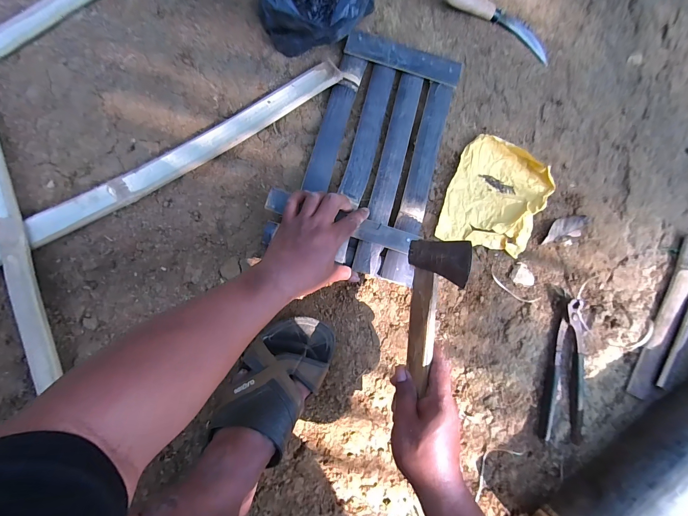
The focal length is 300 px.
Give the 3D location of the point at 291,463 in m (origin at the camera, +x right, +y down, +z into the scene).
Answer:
(-0.075, 0.292, 0.429)

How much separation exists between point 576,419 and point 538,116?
0.475m

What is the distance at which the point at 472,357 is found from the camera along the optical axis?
17.91 inches

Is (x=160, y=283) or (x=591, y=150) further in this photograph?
(x=591, y=150)

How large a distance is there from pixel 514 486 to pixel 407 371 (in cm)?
29.7

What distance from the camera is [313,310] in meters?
0.445

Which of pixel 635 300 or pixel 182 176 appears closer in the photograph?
pixel 182 176

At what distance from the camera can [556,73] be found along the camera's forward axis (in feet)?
1.604

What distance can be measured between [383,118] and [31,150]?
0.489 meters

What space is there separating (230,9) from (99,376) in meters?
0.515

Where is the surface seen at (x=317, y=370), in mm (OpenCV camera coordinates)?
(-35, 148, 396)

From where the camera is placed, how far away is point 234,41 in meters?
0.448

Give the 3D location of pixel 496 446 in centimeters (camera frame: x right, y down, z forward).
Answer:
(22.8, 28.2, 45.1)

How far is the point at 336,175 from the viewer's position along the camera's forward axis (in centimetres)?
44.5

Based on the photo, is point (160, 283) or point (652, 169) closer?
point (160, 283)

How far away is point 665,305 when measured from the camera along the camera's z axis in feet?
1.586

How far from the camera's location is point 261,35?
449 mm

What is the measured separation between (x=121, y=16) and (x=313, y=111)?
0.302 metres

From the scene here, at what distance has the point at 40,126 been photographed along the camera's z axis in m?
0.411

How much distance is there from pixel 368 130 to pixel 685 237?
54.6 cm

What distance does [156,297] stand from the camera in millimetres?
424
